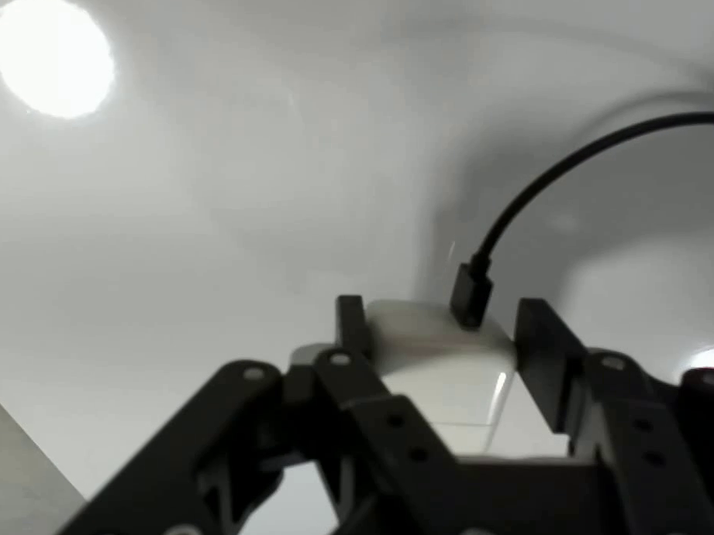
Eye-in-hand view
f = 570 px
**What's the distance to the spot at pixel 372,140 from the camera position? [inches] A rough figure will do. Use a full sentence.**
The spot at pixel 372,140 appears at a camera distance of 8 inches.

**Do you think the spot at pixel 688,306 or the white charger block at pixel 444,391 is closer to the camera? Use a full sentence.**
Comparing the spot at pixel 688,306 and the white charger block at pixel 444,391, the smaller distance from the camera belongs to the white charger block at pixel 444,391.

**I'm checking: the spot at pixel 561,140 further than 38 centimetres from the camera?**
No

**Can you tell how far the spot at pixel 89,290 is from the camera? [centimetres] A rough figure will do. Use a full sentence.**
The spot at pixel 89,290 lies at roughly 23 centimetres from the camera.

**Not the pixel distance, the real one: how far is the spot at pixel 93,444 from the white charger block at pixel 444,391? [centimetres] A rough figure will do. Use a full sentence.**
distance from the spot at pixel 93,444 to the white charger block at pixel 444,391 is roughly 19 centimetres

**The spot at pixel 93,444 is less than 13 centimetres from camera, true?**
No

